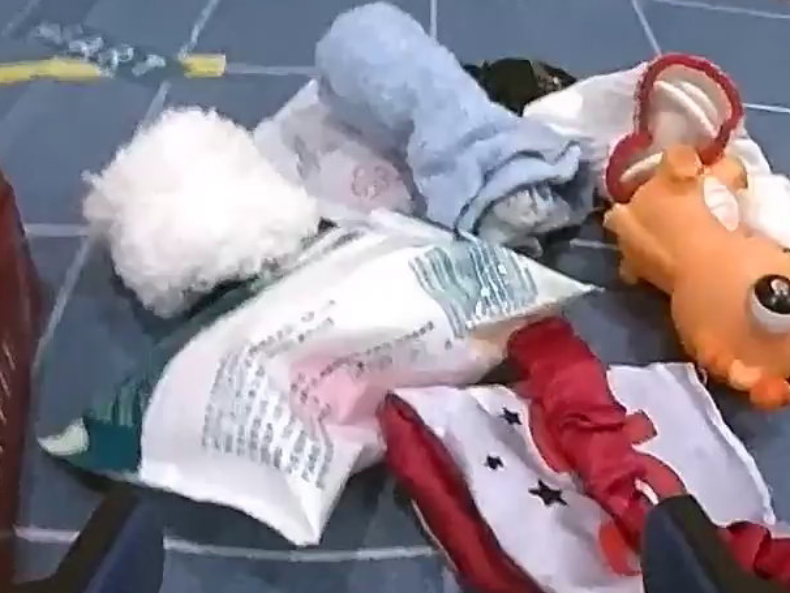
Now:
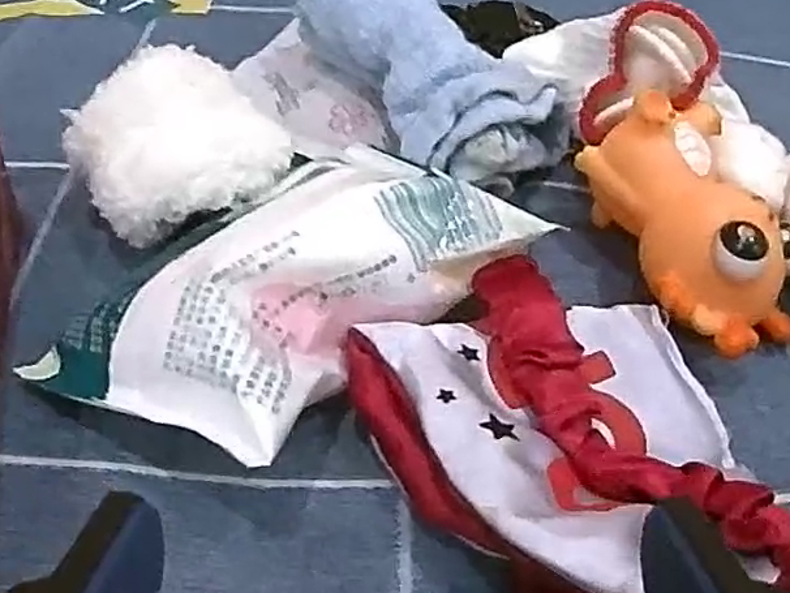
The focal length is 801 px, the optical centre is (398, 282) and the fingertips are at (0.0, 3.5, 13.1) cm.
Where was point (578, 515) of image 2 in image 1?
[631, 580]
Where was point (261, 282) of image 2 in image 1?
[299, 353]
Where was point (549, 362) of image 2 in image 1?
[592, 425]
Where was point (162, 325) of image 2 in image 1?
[198, 398]
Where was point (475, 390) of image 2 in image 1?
[521, 456]
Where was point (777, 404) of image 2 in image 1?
out of view
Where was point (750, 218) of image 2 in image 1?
[783, 271]
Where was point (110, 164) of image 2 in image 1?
[134, 232]
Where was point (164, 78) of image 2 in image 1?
[188, 143]
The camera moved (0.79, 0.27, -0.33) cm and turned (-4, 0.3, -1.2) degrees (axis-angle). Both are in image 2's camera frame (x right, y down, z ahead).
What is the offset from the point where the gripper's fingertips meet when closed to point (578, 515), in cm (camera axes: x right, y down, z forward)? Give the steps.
Match in image 1: (631, 580)
Lens distortion: too large to triangulate
Depth by eye ≈ 15.7 cm
Right of the camera ≈ 3.7 cm
Down from the camera ≈ 4.8 cm
From the fingertips = (right, down, depth) − fingertips = (3.7, 4.8, 15.7) − (0.0, 3.5, 13.1) = (3.7, 1.3, 2.6) cm
Between the fingers? no
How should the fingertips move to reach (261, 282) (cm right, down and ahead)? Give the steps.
Match in image 1: (299, 353)
Lens distortion: small
Without the rotation = (299, 353) rotated by (4, -0.3, 1.2) degrees = (294, 295)
Shift in x = 294 − 261 = 33 px
Pixels from centre = 294 − 398 = -104 px
Depth = (focal length × move right − pixels from centre × move ahead) ÷ shift = (801 × 0.79 − (-104) × (-0.33)) ÷ 33 = (632.79 − 34.32) ÷ 33 = 598.47 ÷ 33 = 18.1 cm
Right of the camera = (x − centre x) × depth ÷ focal length = (261 − 398) × 18.1 ÷ 801 = -3.1 cm
Down from the camera = (y − centre y) × depth ÷ focal length = (282 − 282) × 18.1 ÷ 801 = 0.0 cm
From the fingertips = (right, down, depth) − fingertips = (-3.1, 0.0, 18.1) − (0.0, 3.5, 13.1) = (-3.1, -3.5, 5.0) cm
Between the fingers? no
